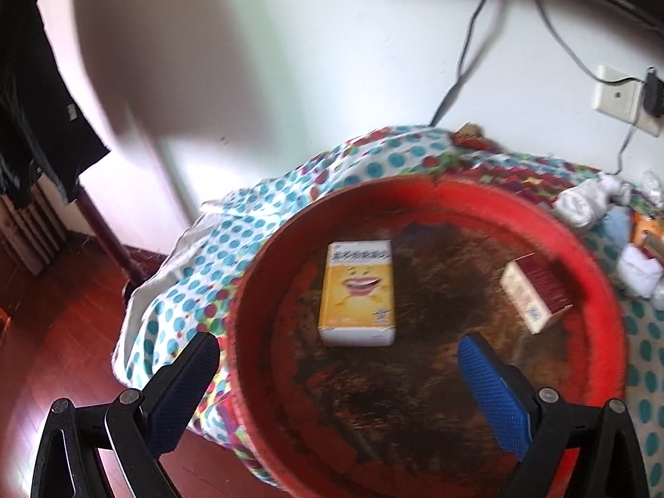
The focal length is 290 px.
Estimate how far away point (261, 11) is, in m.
0.361
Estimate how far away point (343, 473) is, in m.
0.146
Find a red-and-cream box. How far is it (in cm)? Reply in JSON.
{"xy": [539, 296], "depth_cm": 18.8}
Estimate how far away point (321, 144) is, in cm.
53.8
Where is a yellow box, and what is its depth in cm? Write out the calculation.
Location: (356, 315)
Endpoints: (322, 293), (392, 293)
Size in pixels = 392 - 322 = 70 px
Real size ≈ 5.3 cm
Distance from the camera = focal length * real size / size in pixels = 290 * 5.3 / 70 = 22.0 cm
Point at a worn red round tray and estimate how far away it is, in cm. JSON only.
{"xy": [382, 440], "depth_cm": 16.0}
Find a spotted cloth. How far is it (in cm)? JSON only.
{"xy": [228, 239], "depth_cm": 55.0}
